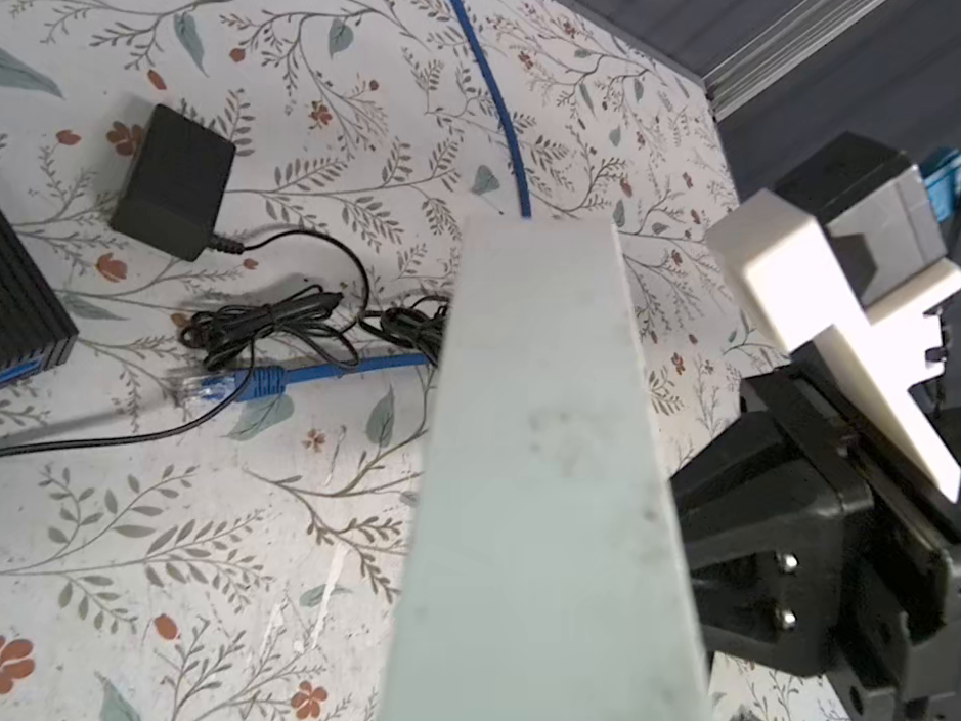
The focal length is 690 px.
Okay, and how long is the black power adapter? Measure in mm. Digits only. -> 54
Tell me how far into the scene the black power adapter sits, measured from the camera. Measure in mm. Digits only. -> 281
